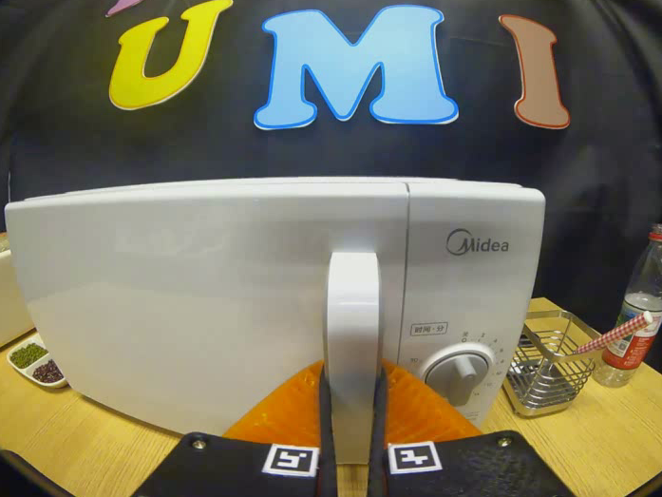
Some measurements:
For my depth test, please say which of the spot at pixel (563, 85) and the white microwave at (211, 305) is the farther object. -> the spot at pixel (563, 85)
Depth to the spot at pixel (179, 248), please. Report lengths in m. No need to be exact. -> 0.13 m
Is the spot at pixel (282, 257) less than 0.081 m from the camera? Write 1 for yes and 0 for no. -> 0
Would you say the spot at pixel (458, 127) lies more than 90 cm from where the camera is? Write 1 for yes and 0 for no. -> 0
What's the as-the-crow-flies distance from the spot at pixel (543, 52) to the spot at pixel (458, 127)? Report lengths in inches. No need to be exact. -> 13 in
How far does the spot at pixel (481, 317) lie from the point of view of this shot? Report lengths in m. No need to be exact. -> 0.14 m
